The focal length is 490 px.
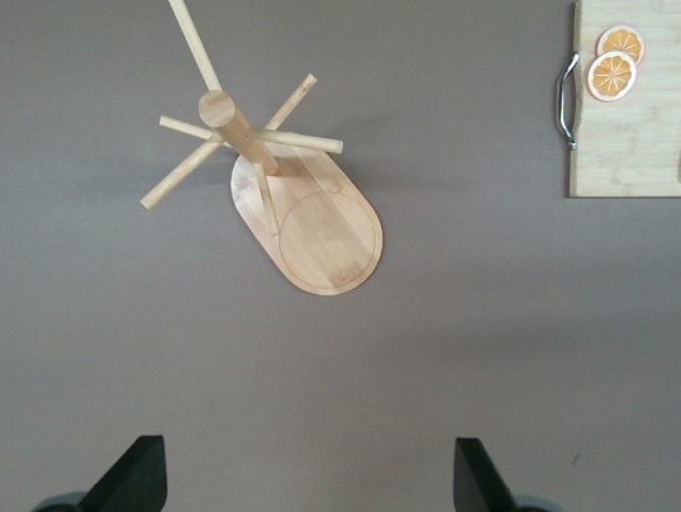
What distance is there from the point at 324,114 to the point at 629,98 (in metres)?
0.377

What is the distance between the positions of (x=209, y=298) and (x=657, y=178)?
0.585m

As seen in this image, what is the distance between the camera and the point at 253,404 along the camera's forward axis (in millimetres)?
632

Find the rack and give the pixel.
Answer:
(274, 180)

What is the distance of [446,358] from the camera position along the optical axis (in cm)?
63.6

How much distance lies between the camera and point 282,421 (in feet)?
2.081

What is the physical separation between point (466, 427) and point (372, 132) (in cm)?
40.3

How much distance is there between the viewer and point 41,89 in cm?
60.7

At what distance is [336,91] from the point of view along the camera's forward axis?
61.7 cm

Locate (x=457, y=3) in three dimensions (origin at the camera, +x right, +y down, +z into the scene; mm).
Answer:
(144, -310, 616)

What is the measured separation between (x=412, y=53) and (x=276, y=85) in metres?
0.172

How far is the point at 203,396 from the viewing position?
630 mm

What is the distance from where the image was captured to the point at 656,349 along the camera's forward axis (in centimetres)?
64.4

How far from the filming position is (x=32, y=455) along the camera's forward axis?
626 millimetres

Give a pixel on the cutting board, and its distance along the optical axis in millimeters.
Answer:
[652,96], 611 millimeters

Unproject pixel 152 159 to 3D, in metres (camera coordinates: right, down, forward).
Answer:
(-0.234, -0.120, 0.614)

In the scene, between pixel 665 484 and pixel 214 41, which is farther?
pixel 665 484
